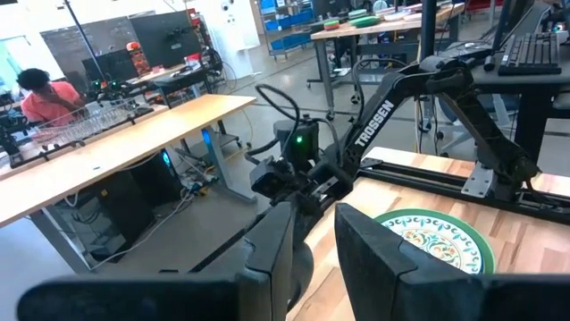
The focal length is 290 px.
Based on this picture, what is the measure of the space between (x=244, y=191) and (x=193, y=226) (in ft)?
1.663

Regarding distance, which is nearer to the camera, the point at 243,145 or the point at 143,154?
the point at 143,154

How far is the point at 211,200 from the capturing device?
2.575 meters

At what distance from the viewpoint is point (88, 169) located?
165.1cm

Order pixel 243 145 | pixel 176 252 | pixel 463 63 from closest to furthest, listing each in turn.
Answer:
pixel 463 63
pixel 176 252
pixel 243 145

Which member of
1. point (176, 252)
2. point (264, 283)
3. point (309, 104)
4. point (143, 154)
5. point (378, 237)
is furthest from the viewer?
point (309, 104)

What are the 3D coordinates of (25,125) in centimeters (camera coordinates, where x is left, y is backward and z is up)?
(200.3, -222.9, 26.9)

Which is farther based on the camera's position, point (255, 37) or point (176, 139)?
point (255, 37)

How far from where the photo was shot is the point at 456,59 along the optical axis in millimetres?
469

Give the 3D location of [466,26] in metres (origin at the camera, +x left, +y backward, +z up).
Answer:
(-2.407, -3.787, 1.776)

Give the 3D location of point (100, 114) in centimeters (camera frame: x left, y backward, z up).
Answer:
(154.1, -241.5, 38.1)

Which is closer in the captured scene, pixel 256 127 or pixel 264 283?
pixel 264 283

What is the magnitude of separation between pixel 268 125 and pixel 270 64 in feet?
8.445

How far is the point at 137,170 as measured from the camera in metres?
2.424

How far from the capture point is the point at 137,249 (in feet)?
7.195

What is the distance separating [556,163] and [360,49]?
87.90 inches

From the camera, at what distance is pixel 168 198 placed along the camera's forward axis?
265.4 cm

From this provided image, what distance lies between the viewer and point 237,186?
2.655 metres

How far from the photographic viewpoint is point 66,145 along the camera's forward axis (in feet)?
6.622

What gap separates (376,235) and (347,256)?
0.59 inches

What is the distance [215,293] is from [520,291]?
37 mm

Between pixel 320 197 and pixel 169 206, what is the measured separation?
246.1 centimetres

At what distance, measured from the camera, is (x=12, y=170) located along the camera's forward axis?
1.852m
